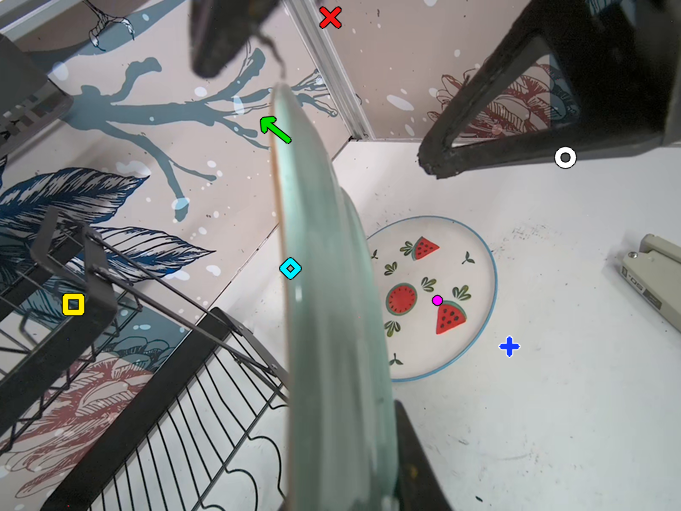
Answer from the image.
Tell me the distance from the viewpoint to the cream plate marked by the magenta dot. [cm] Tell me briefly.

I'd say 31.4 cm.

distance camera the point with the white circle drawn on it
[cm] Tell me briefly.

I'd estimate 9.6 cm.

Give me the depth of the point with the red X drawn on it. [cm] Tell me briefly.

Maybe 54.1 cm.

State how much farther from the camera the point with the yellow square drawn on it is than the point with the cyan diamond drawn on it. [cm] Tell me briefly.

Depth difference is 41.6 cm.

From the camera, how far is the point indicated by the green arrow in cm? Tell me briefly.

59.3 cm or so.

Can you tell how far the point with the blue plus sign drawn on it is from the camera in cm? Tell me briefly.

Close to 27.2 cm.

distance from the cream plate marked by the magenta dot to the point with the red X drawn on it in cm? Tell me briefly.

Approximately 53.8 cm.

